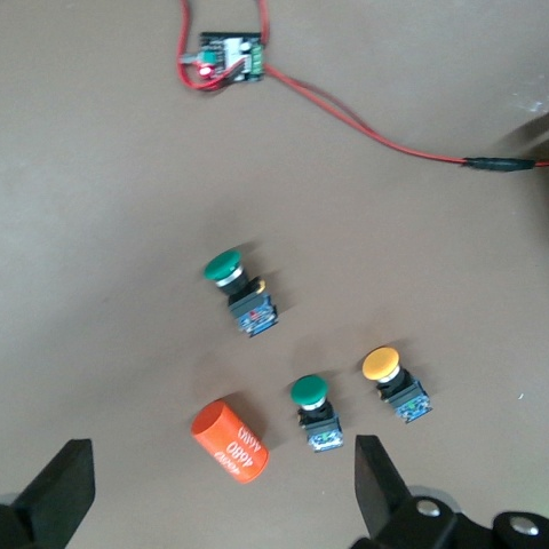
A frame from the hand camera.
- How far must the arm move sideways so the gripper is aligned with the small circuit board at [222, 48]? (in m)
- left 0.016 meters
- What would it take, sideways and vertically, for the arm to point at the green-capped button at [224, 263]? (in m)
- left 0.017 meters; up 0.056 meters
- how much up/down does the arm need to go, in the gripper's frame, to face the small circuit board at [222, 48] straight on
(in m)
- up 0.227 meters
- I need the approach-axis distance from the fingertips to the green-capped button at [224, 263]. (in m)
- approx. 0.239 meters
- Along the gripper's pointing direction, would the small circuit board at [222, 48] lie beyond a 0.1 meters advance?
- yes
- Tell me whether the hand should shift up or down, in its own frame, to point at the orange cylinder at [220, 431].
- down
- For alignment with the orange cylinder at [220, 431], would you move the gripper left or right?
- left
